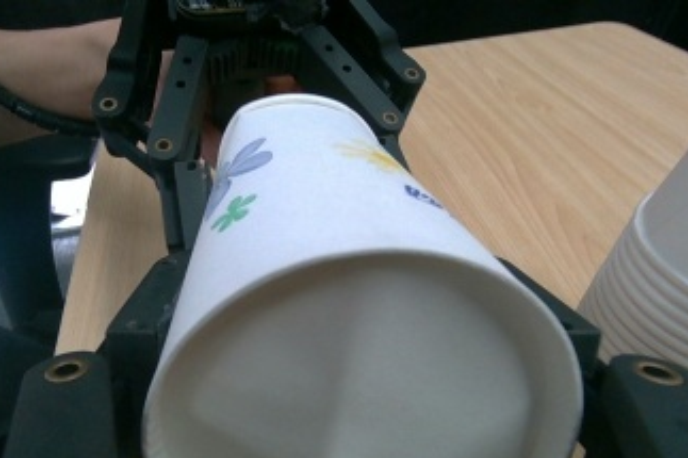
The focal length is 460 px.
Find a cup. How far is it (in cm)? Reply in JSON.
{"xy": [367, 388], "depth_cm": 6.9}
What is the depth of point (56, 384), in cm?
6.6
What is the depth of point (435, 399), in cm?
7.0
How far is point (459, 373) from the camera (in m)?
0.07
